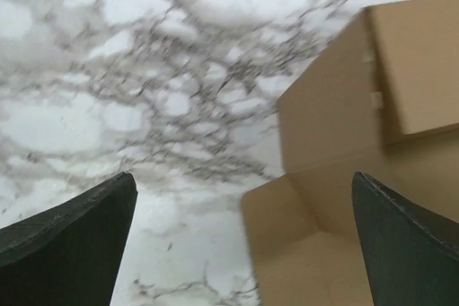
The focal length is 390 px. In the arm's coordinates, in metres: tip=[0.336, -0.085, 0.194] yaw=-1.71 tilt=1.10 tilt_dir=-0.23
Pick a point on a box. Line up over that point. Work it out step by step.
Box: pixel (404, 109)
Going straight down, the gripper lands at: (212, 201)
Offset right in the picture ≈ 0.068 m
Offset up in the picture ≈ 0.031 m
Picture right, in the arm's axes = (cos(yaw), sin(yaw)) = (cos(-1.71), sin(-1.71)) = (-0.139, -0.990)
Picture up, in the arm's axes = (-sin(yaw), cos(yaw)) = (0.990, -0.139)
Move = offset right × picture right + offset up × picture up = 0.068 × (-0.139, -0.990) + 0.031 × (0.990, -0.139) = (0.021, -0.072) m
Target = tip + move = (0.336, -0.085) + (0.021, -0.072) = (0.357, -0.157) m
Length of the move = √(0.021² + (-0.072)²) = 0.075 m
Lined up already (within 0.02 m)? 0.075 ≥ 0.02, so no
